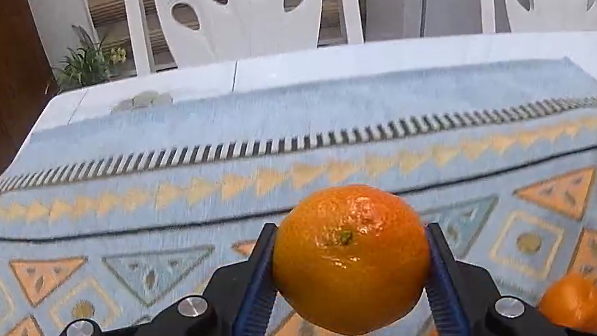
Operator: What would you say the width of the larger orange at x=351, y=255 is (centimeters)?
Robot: 4 centimeters
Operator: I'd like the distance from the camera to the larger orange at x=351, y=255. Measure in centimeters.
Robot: 9 centimeters
